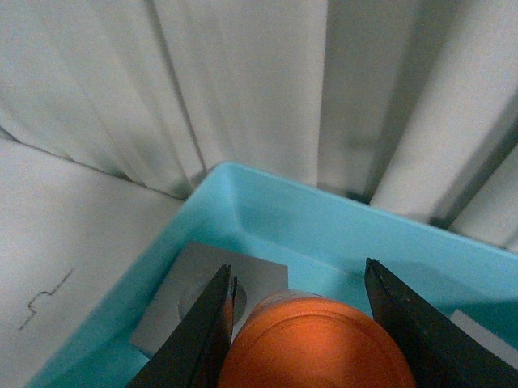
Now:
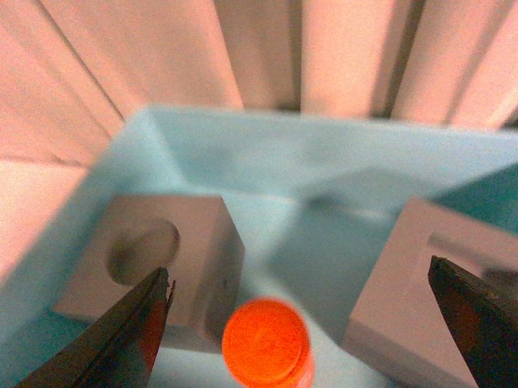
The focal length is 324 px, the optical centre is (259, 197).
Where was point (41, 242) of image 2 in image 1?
[129, 277]
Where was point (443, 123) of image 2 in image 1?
[501, 248]
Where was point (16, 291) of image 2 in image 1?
[103, 317]
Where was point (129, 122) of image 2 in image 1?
[211, 172]
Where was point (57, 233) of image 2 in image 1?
[141, 269]
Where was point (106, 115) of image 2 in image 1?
[188, 158]
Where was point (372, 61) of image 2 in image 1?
[448, 183]
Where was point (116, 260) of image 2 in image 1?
[185, 304]
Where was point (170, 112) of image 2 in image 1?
[249, 172]
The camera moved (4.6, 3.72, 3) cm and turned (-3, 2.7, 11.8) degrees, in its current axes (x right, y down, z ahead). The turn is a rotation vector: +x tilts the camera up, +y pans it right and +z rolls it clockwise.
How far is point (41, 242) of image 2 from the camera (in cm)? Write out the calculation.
Same point in image 1: (129, 277)
Lens distortion: small
With the camera's turn undone = (129, 277) rotated by (3, -2.7, -11.8) degrees = (131, 287)
Shift in x = 131 - 41 = 90 px
Pixels from centre = 131 - 259 = -128 px
Depth = (focal length * move right - pixels from centre * move ahead) / shift = (324 * 4.6 - (-128) * 3) / 90 = (1490.4 - (-384)) / 90 = 1874.4 / 90 = 20.8 cm
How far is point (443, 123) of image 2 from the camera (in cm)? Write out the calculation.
Same point in image 1: (501, 248)
Lens distortion: small
With the camera's turn undone = (501, 248) rotated by (3, -2.7, -11.8) degrees = (481, 182)
Shift in y = 182 - 123 = 59 px
Pixels from centre = 182 - 197 = -15 px
Depth = (focal length * move down - pixels from centre * move ahead) / shift = (324 * 3.72 - (-15) * 3) / 59 = (1205.28 - (-45)) / 59 = 1250.28 / 59 = 21.2 cm
